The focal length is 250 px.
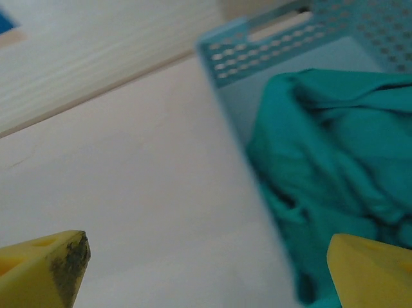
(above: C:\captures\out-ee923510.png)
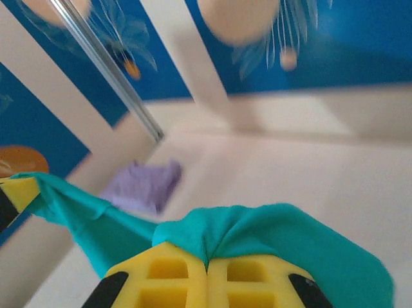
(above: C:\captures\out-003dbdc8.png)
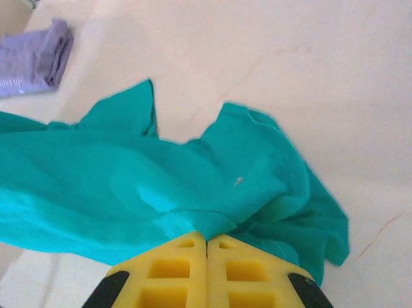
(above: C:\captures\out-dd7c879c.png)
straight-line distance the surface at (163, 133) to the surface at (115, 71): 183 millimeters
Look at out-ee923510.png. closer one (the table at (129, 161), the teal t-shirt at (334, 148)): the teal t-shirt
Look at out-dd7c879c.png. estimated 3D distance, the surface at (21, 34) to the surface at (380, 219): 746 millimeters
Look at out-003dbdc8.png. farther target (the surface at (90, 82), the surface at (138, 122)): the surface at (138, 122)
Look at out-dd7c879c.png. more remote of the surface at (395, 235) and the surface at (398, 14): the surface at (398, 14)
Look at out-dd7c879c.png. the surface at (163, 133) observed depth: 389 millimeters
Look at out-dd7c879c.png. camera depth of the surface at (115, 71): 473 millimeters
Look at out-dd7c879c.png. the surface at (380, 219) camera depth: 261 millimeters
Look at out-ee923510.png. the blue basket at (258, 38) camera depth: 306 millimeters
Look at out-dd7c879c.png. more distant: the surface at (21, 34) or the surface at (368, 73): the surface at (21, 34)
